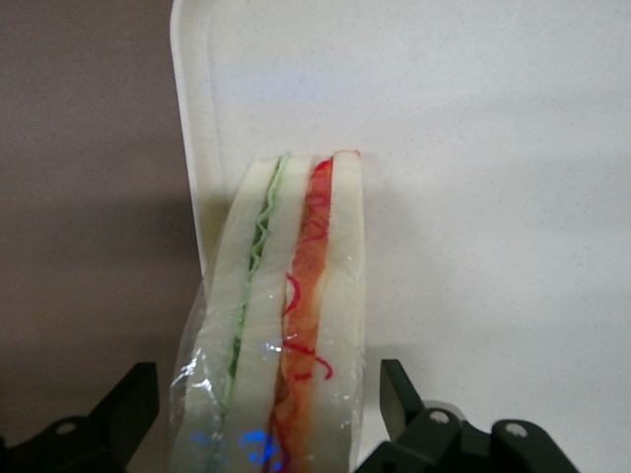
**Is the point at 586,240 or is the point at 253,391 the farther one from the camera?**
the point at 586,240

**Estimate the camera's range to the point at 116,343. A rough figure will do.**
roughly 20cm

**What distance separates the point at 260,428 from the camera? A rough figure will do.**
roughly 10cm

